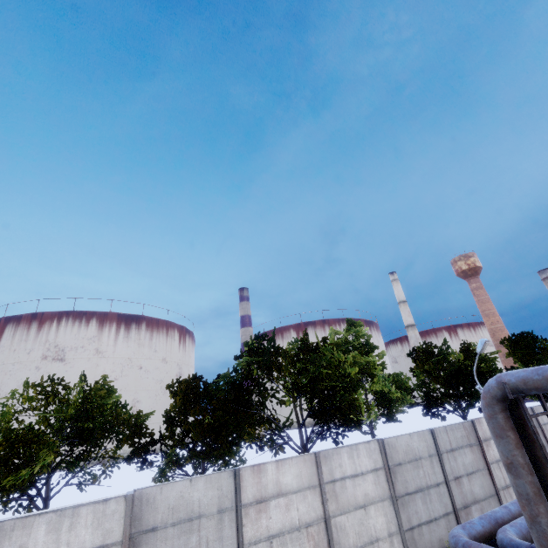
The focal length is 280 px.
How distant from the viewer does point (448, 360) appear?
2167cm

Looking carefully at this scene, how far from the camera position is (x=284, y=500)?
28.2ft

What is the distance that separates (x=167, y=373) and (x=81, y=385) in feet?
211

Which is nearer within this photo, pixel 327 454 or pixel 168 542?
pixel 168 542

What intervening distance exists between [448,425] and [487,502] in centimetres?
312

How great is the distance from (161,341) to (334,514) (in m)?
71.0

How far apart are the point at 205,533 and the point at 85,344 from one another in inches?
2632

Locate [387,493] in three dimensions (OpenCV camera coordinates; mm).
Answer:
(4081, 7985, 10056)

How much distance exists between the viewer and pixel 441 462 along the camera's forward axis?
37.6 ft

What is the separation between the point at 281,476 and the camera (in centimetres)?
886

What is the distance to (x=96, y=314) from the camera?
64272 mm

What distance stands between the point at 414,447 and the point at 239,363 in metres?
8.12

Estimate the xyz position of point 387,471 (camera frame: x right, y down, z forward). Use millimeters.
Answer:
(4250, 7435, 10397)

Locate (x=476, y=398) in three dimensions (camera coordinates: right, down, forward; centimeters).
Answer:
(1383, 857, 1903)

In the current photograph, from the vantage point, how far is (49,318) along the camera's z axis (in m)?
61.1

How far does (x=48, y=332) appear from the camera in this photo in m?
59.7

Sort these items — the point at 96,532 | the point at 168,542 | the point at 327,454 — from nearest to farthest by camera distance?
the point at 96,532
the point at 168,542
the point at 327,454

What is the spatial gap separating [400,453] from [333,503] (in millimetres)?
3490

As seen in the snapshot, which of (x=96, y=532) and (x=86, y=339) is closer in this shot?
(x=96, y=532)

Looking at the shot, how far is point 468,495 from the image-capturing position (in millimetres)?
11391

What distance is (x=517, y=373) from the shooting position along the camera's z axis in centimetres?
705

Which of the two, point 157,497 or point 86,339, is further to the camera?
point 86,339

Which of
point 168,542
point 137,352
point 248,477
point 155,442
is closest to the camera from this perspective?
point 168,542
